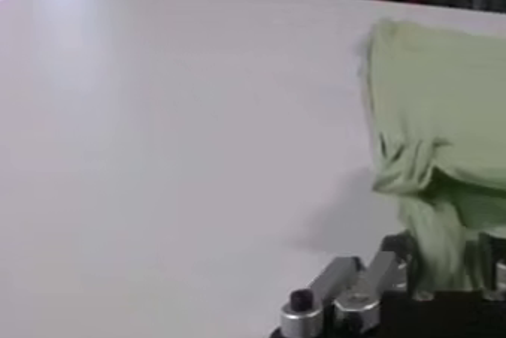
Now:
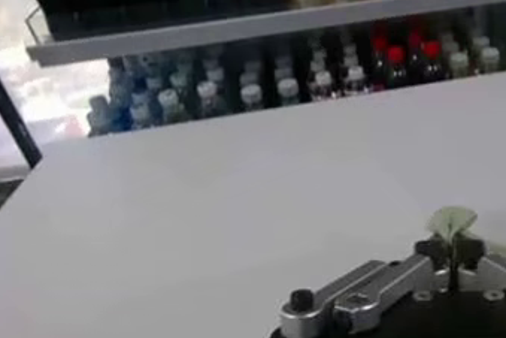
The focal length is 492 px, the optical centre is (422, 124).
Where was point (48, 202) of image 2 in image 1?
[55, 2]
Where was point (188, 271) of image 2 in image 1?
[159, 62]
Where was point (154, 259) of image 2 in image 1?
[133, 50]
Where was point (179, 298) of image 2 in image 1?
[147, 74]
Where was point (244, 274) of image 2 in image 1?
[202, 73]
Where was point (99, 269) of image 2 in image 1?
[87, 46]
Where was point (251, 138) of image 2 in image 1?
[236, 1]
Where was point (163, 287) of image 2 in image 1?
[136, 66]
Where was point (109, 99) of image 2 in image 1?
out of view
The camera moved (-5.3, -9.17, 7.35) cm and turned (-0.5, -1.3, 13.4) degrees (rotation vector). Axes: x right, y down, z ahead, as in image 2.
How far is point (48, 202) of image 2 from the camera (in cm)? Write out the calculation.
Match in image 1: (55, 2)
Lens distortion: too large to triangulate
Estimated depth ≈ 35.9 cm
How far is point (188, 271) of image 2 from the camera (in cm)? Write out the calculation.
Match in image 1: (159, 62)
Lens distortion: small
Without the rotation = (159, 62) rotated by (0.5, 1.3, -13.4) degrees = (165, 119)
Disparity in y = 119 - 271 = -152 px
Pixels from centre = 119 - 124 = -5 px
Depth = (focal length * move down - pixels from centre * move ahead) / disparity = (492 * (-9.17) - (-5) * 7.35) / (-152) = (-4511.64 - (-36.75)) / (-152) = -4474.89 / (-152) = 29.4 cm
